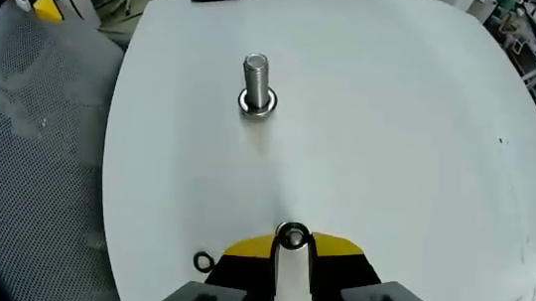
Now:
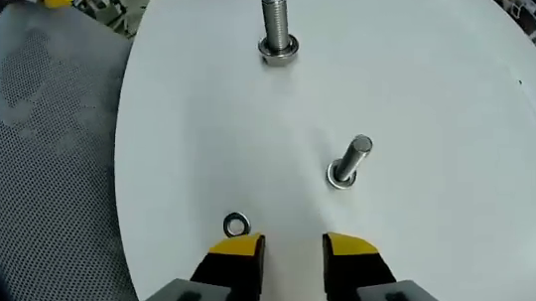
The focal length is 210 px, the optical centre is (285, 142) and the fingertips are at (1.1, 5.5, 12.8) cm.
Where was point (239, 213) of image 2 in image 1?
[207, 252]
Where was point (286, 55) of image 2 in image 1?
[264, 113]
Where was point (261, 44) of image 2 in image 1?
[241, 98]
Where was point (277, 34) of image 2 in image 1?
[257, 94]
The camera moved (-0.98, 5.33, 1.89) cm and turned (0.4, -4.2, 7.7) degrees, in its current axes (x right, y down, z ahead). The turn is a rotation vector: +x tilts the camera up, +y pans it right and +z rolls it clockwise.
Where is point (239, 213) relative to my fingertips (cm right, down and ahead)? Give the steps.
Same point in image 1: (207, 252)
Lens distortion: too large to triangulate
Depth ≈ 13.5 cm
Right of the camera ≈ -3.1 cm
Down from the camera ≈ 4.8 cm
From the fingertips = (right, down, depth) − fingertips = (-3.1, 4.8, 13.5) − (1.1, 5.5, 12.8) = (-4.2, -0.7, 0.7) cm
Would the fingertips close on that exact spot? maybe
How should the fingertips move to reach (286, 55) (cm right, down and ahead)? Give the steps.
Same point in image 1: (264, 113)
Lens distortion: too large to triangulate
Depth ≈ 17.2 cm
Right of the camera ≈ 0.1 cm
Down from the camera ≈ -7.6 cm
From the fingertips = (right, down, depth) − fingertips = (0.1, -7.6, 17.2) − (1.1, 5.5, 12.8) = (-1.0, -13.1, 4.4) cm
Would the fingertips close on that exact spot? no
